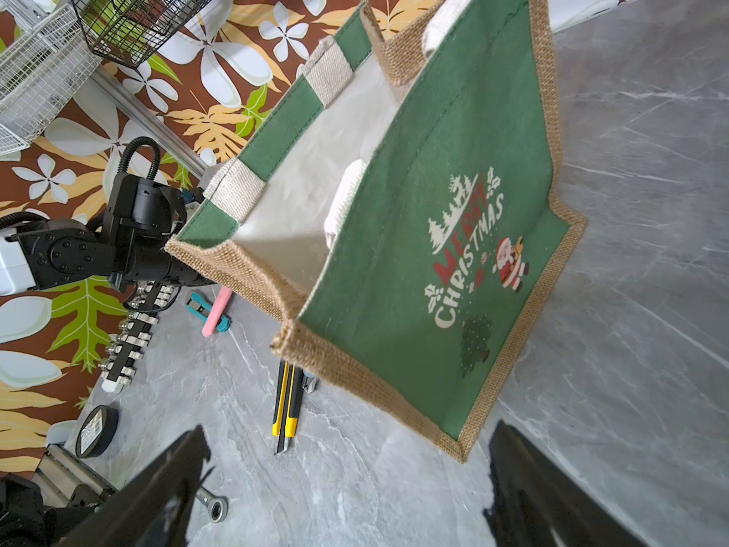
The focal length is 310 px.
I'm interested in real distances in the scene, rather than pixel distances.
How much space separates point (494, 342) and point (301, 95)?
0.27 meters

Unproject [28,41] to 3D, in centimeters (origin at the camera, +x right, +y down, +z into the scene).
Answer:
(-68.0, -43.6, 56.1)

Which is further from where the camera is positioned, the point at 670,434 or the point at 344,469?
the point at 344,469

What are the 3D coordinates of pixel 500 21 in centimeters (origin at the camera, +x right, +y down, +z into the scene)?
(8.0, -14.0, 19.0)

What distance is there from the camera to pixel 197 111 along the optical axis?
749mm

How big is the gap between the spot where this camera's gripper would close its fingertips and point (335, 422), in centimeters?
27.6

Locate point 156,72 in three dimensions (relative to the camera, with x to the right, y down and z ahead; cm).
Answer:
(-48.5, -43.5, 67.2)

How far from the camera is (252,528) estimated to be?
0.33 m

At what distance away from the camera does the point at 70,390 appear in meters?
0.63

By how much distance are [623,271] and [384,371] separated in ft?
0.83

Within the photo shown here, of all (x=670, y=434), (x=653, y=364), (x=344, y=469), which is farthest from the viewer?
(x=344, y=469)

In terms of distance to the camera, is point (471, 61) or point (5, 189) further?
point (5, 189)

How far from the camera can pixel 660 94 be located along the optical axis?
1.162ft

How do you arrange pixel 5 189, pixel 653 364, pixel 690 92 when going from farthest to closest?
pixel 5 189, pixel 690 92, pixel 653 364

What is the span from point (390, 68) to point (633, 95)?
0.32 m

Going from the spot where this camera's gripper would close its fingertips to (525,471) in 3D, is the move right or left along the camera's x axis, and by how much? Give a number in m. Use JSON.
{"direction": "right", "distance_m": 0.047}

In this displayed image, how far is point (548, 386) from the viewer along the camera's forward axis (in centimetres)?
27.8

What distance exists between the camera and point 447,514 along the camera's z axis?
0.27 meters

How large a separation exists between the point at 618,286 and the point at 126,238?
1.715 feet

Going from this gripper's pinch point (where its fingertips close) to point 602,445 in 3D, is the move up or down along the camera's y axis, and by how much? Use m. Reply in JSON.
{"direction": "down", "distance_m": 0.070}

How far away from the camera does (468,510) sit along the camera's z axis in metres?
0.26

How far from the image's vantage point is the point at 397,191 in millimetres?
158

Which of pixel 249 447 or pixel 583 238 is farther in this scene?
pixel 249 447

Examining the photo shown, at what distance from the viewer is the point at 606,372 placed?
266 mm

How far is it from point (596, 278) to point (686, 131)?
0.17m

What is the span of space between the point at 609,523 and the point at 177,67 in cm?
89.0

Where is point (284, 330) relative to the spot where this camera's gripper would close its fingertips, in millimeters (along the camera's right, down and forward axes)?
(-21, -32, 11)
